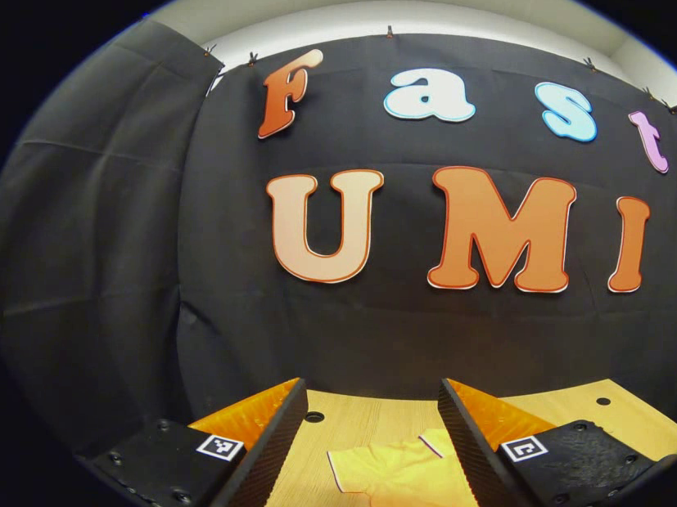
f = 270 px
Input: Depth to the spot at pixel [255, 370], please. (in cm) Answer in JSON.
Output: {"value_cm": 68.3}
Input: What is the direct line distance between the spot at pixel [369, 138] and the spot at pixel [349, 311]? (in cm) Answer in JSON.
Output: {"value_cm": 51.4}
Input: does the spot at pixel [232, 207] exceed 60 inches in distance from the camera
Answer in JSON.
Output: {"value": false}
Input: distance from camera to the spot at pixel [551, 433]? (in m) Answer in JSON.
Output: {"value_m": 0.047}
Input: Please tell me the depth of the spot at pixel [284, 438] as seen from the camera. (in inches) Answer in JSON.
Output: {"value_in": 3.7}
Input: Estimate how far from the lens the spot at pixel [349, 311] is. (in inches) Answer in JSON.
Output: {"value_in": 25.6}
